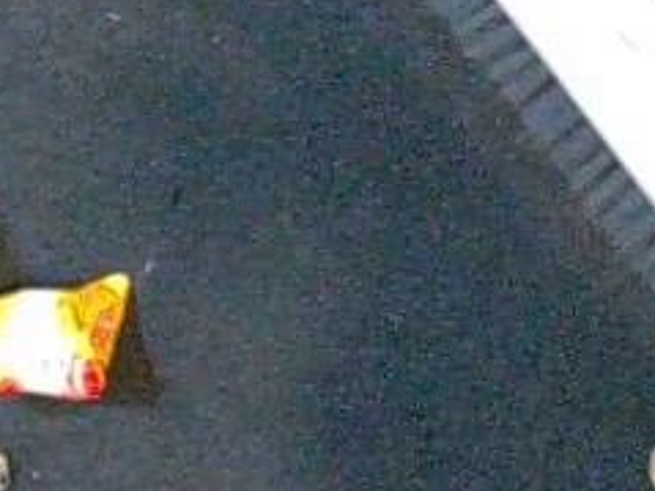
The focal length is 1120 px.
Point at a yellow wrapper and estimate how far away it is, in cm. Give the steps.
Position in the image: (34, 344)
Edge pixels: (26, 289), (26, 393)
Apparent size = 393 - 289 = 104 px
Physical size ≈ 6.3 cm
Depth = focal length * physical size / apparent size = 1120 * 6.3 / 104 = 67.8 cm
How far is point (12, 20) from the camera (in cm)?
70.4
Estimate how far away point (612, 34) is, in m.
0.452
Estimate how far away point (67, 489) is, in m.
0.689
